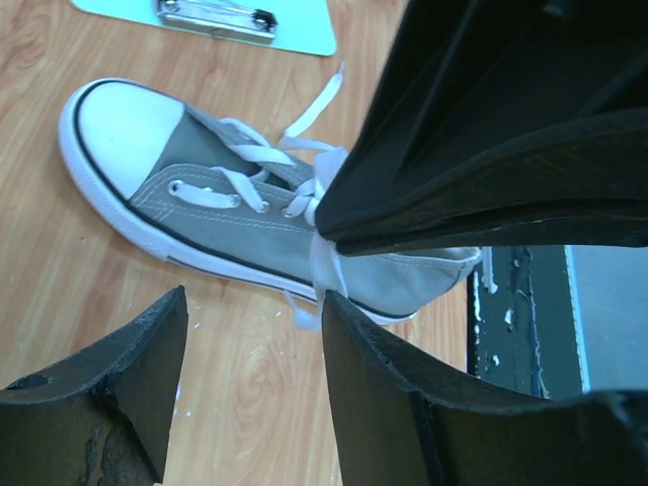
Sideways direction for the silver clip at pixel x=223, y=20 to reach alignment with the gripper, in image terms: right.
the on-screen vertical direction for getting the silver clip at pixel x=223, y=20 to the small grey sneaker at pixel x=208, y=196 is down
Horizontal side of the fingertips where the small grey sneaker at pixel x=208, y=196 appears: left
